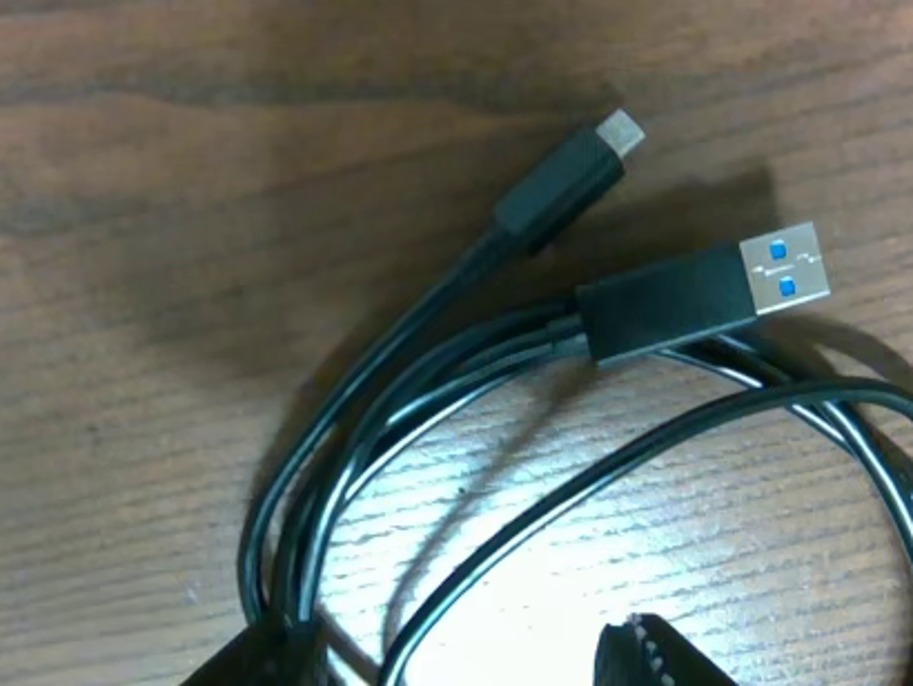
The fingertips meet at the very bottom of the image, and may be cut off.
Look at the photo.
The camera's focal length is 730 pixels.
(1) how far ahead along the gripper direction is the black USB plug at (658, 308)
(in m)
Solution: 0.041 m along the approach axis.
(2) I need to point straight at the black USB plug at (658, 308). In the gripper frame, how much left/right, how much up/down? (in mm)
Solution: In the gripper's frame, pointing the fingers straight at the black USB plug at (658, 308) calls for a shift of 33 mm to the right and 34 mm up.
